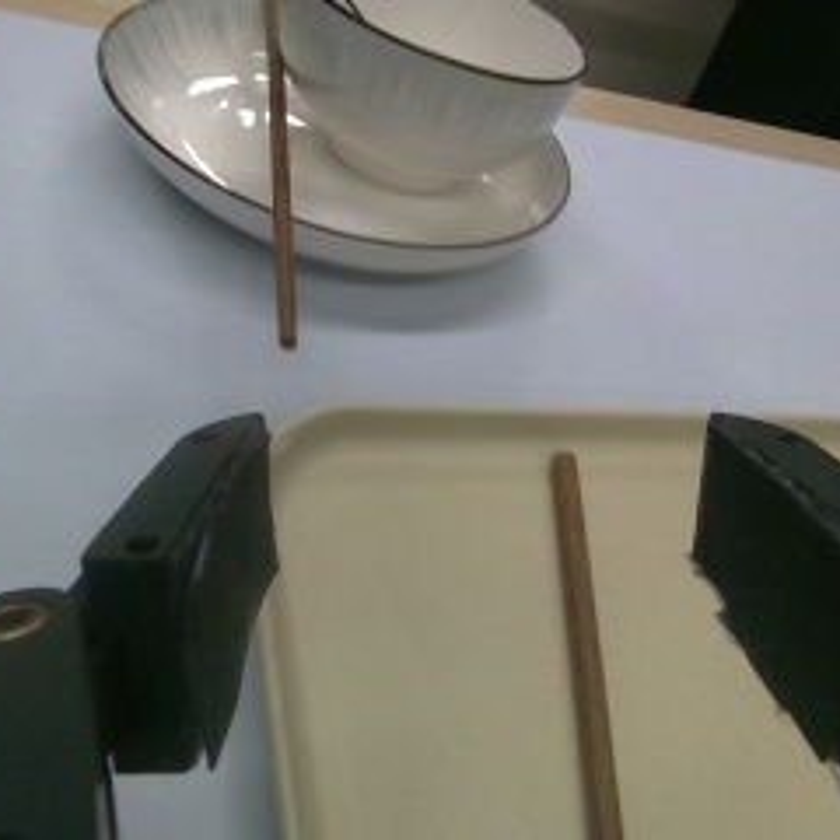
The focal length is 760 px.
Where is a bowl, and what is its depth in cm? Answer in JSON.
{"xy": [435, 78], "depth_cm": 23.9}
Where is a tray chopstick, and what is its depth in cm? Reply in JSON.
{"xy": [596, 743], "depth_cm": 17.2}
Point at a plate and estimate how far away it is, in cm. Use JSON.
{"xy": [183, 75], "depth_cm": 30.4}
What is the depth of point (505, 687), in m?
0.177
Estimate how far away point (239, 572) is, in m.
0.086
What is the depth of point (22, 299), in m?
0.215
